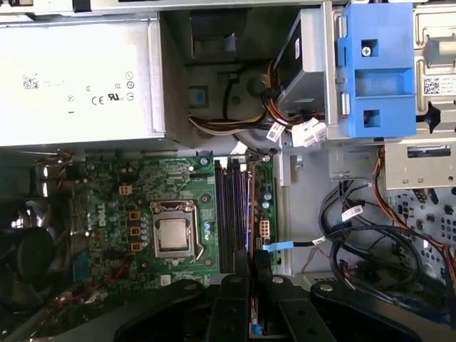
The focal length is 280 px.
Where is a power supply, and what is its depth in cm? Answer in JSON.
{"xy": [79, 79], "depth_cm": 18.2}
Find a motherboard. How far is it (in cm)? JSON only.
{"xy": [115, 185], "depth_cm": 32.9}
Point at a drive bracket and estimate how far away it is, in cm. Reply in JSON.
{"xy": [377, 71], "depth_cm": 17.5}
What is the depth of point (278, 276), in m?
0.126
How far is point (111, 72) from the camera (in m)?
0.183
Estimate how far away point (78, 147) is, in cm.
22.9
